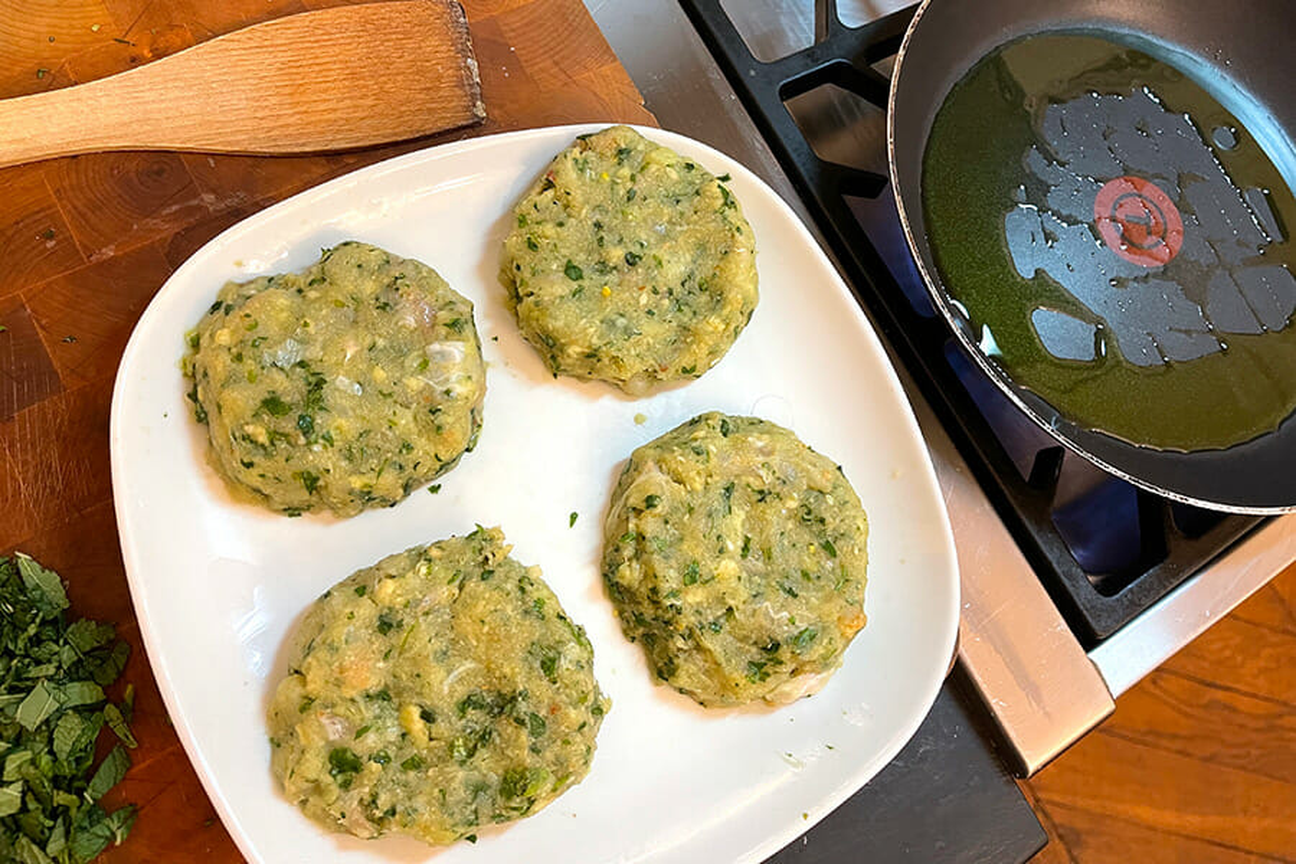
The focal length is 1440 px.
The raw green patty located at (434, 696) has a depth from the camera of 43.1 cm.
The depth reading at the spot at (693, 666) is 45.9 cm.
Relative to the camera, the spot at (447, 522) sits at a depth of 46.4 cm.
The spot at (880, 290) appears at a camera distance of 51.9 cm.
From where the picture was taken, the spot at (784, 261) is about 50.0 cm away.
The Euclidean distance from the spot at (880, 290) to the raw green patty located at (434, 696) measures 21.7 cm.
